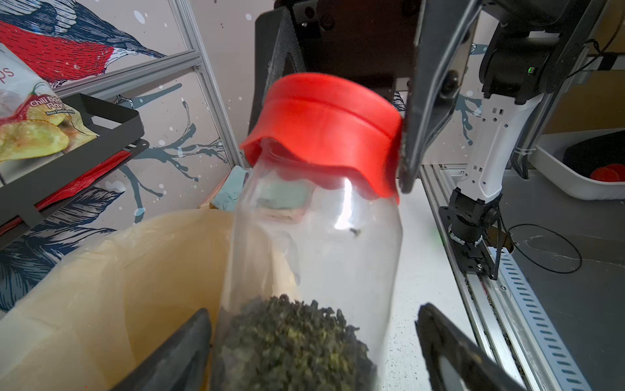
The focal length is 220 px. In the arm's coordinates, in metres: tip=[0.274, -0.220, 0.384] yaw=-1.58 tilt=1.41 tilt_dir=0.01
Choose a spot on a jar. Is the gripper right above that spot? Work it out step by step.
Jar: at (309, 285)
Going straight down, the gripper lands at: (311, 315)
Gap right in the picture: about 0.005 m
Gap up in the picture: about -0.009 m, after correcting for the viewing angle (in raw pixels, the point is above the landing spot)
Picture right, in the arm's axes = (cos(yaw), sin(yaw)) = (cos(-1.58), sin(-1.58)) = (-0.009, -1.000)
Picture up, in the arm's axes = (-sin(yaw), cos(yaw)) = (1.000, -0.009)
Move = gap right * picture right + gap up * picture up = 0.005 * (-0.009, -1.000) + (-0.009) * (1.000, -0.009) = (-0.009, -0.005) m
Goal = tip + move = (0.274, -0.220) + (-0.009, -0.005) = (0.265, -0.225) m
Length of the move = sqrt((-0.009)^2 + (-0.005)^2) = 0.010 m
Lined up (within 0.02 m)? 0.010 < 0.02, so yes
